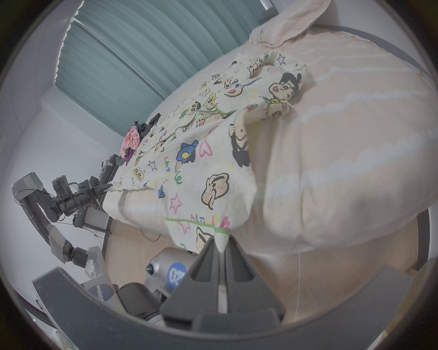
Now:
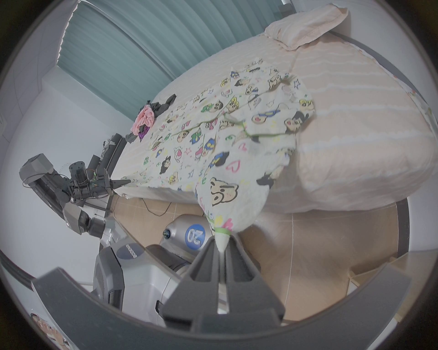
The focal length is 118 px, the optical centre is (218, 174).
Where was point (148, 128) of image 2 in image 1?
[133, 151]
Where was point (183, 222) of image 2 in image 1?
[167, 257]
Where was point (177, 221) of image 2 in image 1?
[161, 255]
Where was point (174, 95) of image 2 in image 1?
[159, 114]
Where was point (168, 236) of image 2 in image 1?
[152, 272]
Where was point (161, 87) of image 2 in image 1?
[154, 106]
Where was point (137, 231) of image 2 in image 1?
[134, 255]
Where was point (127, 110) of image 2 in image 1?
[123, 130]
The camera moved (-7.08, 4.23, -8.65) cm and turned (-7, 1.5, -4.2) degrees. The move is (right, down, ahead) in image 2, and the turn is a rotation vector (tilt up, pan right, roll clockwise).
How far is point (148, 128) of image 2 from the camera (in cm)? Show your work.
Match in image 1: (133, 151)
Lens distortion: too large to triangulate
Depth ≈ 70.7 cm
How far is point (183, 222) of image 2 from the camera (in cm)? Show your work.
Match in image 1: (167, 257)
Lens distortion: too large to triangulate
Depth ≈ 46.4 cm
